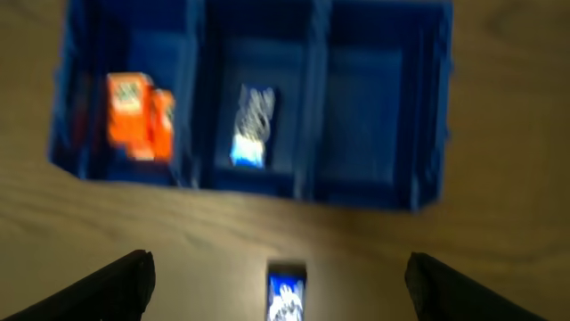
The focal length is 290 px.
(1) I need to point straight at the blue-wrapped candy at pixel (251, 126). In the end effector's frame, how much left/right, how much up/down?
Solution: left 3.5 centimetres and down 2.8 centimetres
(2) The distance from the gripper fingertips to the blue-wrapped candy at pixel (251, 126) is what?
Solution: 19.6 centimetres
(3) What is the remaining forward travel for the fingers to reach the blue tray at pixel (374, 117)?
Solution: 21.2 centimetres
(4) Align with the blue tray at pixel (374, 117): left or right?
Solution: right
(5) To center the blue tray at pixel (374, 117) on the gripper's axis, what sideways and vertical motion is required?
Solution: right 8.8 centimetres and down 2.5 centimetres
